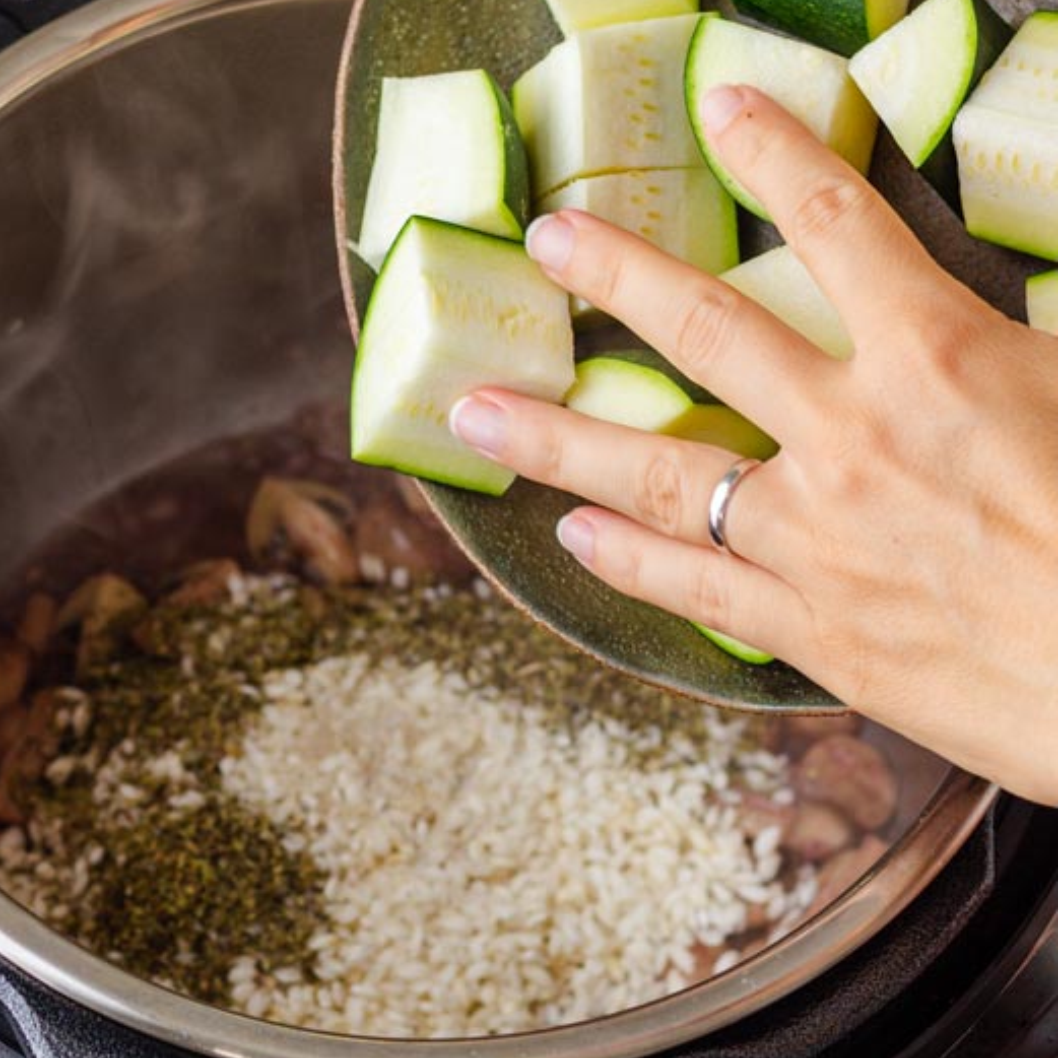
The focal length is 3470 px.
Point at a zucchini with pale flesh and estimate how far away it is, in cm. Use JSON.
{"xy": [453, 348], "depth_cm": 55.2}
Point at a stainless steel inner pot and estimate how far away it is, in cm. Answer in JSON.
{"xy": [96, 376], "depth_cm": 71.1}
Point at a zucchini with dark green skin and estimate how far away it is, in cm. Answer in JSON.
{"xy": [931, 76], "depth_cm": 56.1}
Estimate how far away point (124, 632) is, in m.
0.717
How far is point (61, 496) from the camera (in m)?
0.719
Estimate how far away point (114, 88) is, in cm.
65.4
